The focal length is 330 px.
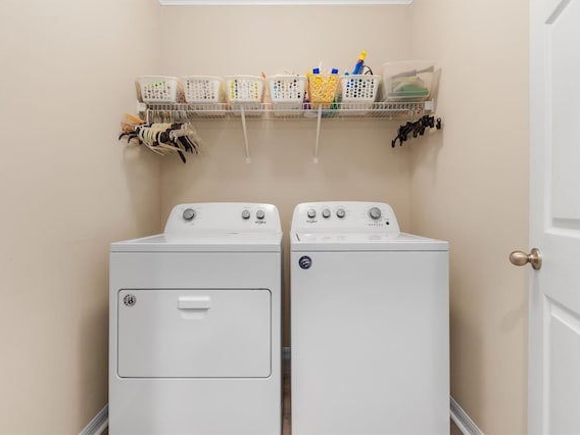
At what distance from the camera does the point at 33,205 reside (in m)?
1.14

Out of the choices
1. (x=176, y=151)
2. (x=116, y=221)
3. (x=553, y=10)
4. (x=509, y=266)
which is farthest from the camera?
(x=176, y=151)

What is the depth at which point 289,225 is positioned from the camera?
2.17m

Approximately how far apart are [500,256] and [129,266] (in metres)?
1.42

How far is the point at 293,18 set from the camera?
215cm

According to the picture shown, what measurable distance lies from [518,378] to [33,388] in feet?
5.47

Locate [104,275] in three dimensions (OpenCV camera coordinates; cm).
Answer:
(-88, 27, 158)

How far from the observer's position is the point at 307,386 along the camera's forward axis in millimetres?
1310

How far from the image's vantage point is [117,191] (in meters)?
1.67

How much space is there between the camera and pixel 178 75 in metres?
2.18

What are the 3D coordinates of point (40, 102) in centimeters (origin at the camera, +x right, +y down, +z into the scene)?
(-88, -41, 117)

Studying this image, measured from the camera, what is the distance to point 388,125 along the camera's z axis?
2.17 metres

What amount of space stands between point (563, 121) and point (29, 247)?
1.63 meters

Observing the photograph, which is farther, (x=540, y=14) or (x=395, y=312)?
(x=395, y=312)

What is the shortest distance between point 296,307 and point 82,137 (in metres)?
1.14

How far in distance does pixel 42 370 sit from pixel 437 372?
4.81 feet

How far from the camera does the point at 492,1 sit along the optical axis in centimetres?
127

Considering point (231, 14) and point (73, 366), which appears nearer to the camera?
point (73, 366)

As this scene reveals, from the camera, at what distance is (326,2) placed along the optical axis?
2.15 metres

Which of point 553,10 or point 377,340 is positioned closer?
point 553,10

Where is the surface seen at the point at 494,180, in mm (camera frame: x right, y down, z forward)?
(784, -143, 1264)

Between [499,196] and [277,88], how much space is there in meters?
1.19

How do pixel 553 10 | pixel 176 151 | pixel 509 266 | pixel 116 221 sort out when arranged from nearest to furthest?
pixel 553 10, pixel 509 266, pixel 116 221, pixel 176 151
